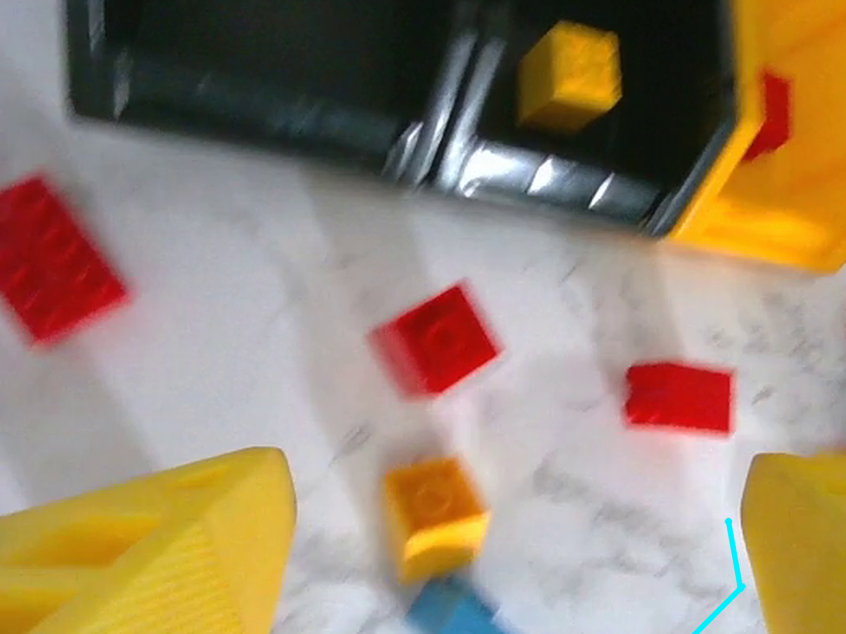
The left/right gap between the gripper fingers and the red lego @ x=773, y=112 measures 0.140 meters right.
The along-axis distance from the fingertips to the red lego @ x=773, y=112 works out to 0.287 meters.
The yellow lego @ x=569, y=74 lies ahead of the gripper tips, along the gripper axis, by 0.219 meters.
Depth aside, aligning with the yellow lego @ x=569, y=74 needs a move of 0.020 meters right and 0.017 meters up.
